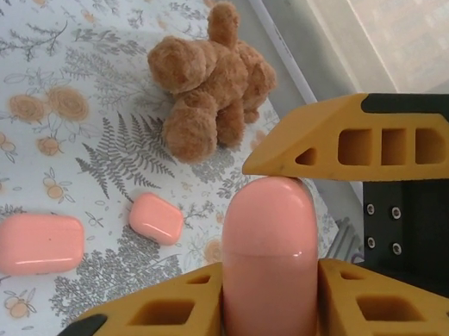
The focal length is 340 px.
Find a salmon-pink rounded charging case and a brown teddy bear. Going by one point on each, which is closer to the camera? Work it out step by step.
Salmon-pink rounded charging case: pixel (35, 243), depth ≈ 24.6 cm
Brown teddy bear: pixel (217, 77), depth ≈ 46.7 cm
Comparison: 24.6 < 46.7
Answer: salmon-pink rounded charging case
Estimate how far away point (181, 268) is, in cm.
36.8
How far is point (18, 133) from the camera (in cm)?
29.0
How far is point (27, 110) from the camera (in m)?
0.30
